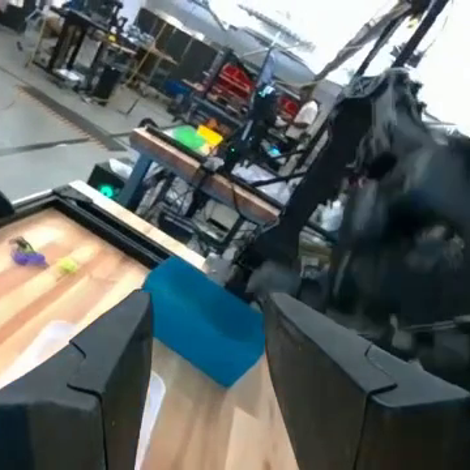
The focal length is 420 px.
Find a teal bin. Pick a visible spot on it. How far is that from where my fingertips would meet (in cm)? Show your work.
Where the fingertips would meet: at (212, 312), depth ≈ 11.0 cm
Teal bin: at (206, 325), depth ≈ 54.4 cm
Forward = object depth - fingertip depth = 54.4 - 11.0 = 43.4 cm
Right of the fingertips ≈ 3.3 cm
Down from the fingertips ≈ 9.3 cm
Total distance = √(forward² + right² + down²) = √(43.4² + 3.3² + 9.3²) = 44.5 cm
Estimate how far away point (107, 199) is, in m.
0.881
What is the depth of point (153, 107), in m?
5.333
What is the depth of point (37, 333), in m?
0.474
